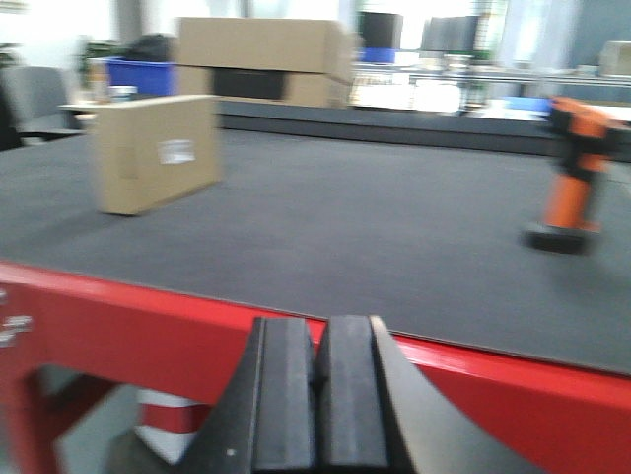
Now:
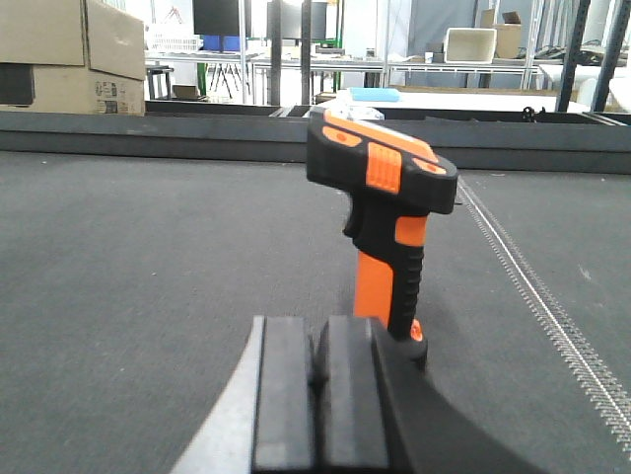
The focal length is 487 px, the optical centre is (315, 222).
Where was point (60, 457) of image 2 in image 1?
[189, 259]
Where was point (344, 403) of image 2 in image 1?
on the gripper
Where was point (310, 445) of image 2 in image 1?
on the gripper
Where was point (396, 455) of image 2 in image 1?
on the gripper
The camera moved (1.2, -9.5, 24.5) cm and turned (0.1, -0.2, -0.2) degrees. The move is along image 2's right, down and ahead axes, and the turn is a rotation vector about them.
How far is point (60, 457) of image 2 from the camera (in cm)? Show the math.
Same point in image 1: (189, 259)
Lens distortion: small
With the camera's turn undone = (189, 259) rotated by (-0.1, 0.2, 0.2) degrees = (191, 259)
Shift in y = 259 - 457 = -198 px
Pixels from centre = 259 - 222 = 37 px
Depth = (focal length × move down - pixels from centre × move ahead) / shift = (487 × (-9.5) - 37 × 24.5) / (-198) = (-4626.5 - 906.5) / (-198) = -5533 / (-198) = 27.9 cm
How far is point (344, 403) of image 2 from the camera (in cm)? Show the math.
Same point in image 1: it moves with the camera, so can't triangulate
Depth ≈ 8.3 cm
